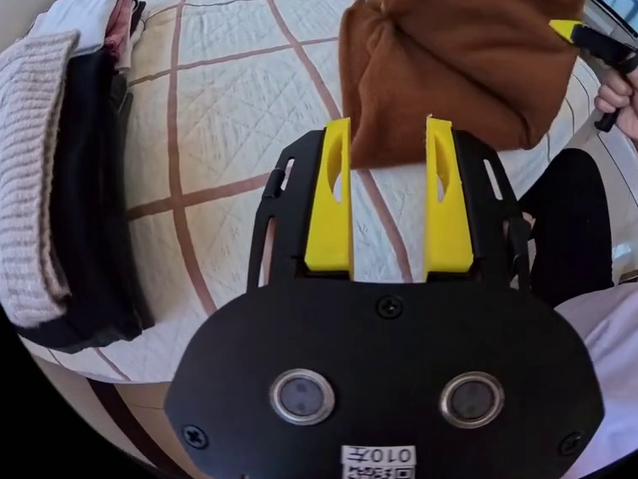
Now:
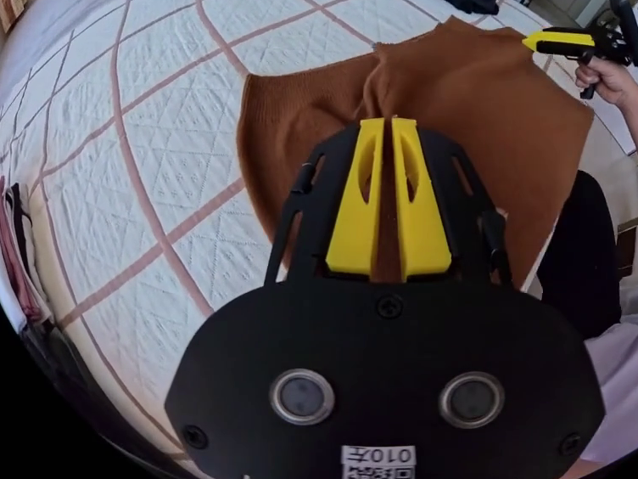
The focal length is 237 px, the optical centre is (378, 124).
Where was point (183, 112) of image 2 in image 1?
[318, 7]
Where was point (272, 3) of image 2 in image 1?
out of view
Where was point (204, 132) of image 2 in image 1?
[332, 17]
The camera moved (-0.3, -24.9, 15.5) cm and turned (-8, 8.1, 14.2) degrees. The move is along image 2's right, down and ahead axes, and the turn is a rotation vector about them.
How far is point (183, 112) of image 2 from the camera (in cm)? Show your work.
In image 1: (318, 7)
Lens distortion: too large to triangulate
Depth ~ 24.5 cm
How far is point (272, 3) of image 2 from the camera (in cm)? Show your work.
In image 1: out of view, so can't triangulate
Depth ~ 40.4 cm
